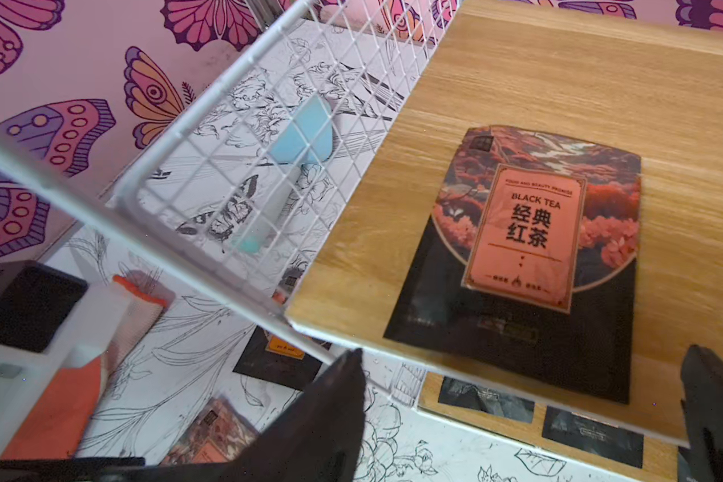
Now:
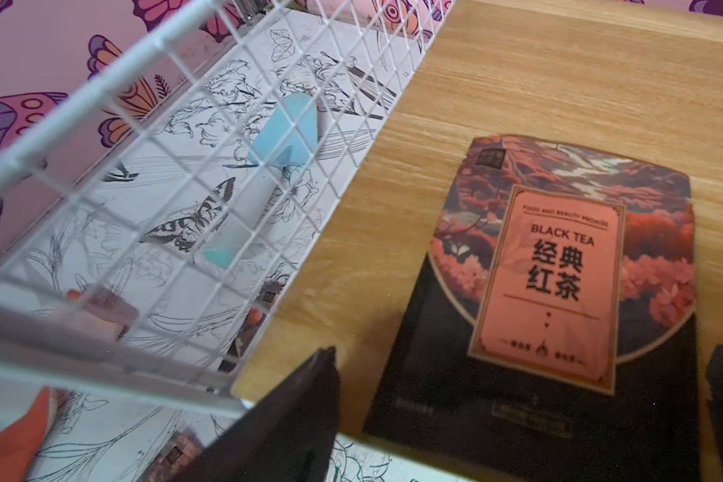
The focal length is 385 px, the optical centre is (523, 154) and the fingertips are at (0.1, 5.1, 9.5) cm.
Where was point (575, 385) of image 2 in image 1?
[540, 306]
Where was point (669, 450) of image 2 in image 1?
[609, 351]
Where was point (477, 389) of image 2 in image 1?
[468, 309]
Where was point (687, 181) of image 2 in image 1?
[639, 161]
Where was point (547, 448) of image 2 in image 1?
[518, 348]
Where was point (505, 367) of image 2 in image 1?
[488, 293]
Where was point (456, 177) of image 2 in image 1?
[453, 158]
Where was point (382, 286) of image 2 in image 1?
[395, 240]
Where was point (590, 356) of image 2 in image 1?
[553, 287]
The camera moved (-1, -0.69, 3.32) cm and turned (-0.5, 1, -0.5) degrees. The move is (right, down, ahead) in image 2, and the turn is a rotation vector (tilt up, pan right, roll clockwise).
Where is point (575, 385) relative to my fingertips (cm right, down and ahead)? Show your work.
Match in image 1: (540, 306)
Lens distortion: small
With the camera's turn undone = (540, 306) rotated by (0.5, -1, 0.5) degrees = (532, 302)
Parallax in y = 302 - 385 = -83 px
Pixels from centre = 302 - 154 = 148 px
Depth = (focal length * move down - pixels from centre * move ahead) / parallax = (385 * (-0.69) - 148 * 3.32) / (-83) = (-265.65 - 491.36) / (-83) = -757.01 / (-83) = 9.1 cm
Right of the camera ~ 1.2 cm
Down from the camera ~ 5.1 cm
From the fingertips = (right, down, depth) - fingertips = (1.2, 5.1, 9.1) - (0.1, 5.1, 9.5) = (1.1, 0.0, -0.4) cm
Between the fingers? yes
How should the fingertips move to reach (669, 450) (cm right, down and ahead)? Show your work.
Match in image 1: (609, 351)
Lens distortion: small
With the camera's turn undone = (609, 351) rotated by (0.5, -1, 0.5) degrees = (600, 347)
Parallax in y = 347 - 450 = -103 px
Pixels from centre = 347 - 154 = 193 px
Depth = (focal length * move down - pixels from centre * move ahead) / parallax = (385 * (-0.69) - 193 * 3.32) / (-103) = (-265.65 - 640.76) / (-103) = -906.41 / (-103) = 8.8 cm
Right of the camera ~ 3.3 cm
Down from the camera ~ 6.3 cm
From the fingertips = (right, down, depth) - fingertips = (3.3, 6.3, 8.8) - (0.1, 5.1, 9.5) = (3.2, 1.2, -0.7) cm
Between the fingers? maybe
